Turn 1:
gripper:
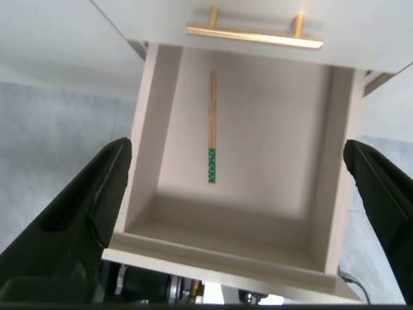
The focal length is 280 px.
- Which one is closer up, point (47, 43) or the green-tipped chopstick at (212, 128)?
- point (47, 43)
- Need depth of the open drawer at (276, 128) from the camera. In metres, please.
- 0.570 m
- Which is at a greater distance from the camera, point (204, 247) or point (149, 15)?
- point (204, 247)
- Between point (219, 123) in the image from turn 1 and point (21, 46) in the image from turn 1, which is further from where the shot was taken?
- point (219, 123) in the image from turn 1
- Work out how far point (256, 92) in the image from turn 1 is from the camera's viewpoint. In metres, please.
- 0.582 m
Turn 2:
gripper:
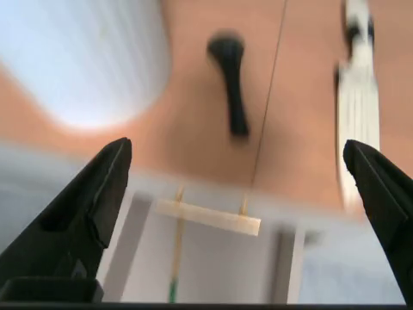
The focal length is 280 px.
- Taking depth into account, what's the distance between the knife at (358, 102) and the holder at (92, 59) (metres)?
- 0.276 m
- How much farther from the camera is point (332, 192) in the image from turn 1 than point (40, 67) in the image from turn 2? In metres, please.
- 0.227 m
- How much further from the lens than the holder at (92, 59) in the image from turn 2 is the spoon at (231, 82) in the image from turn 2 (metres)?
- 0.090 m
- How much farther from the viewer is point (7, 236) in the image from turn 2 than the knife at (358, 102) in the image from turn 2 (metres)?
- 0.737 m
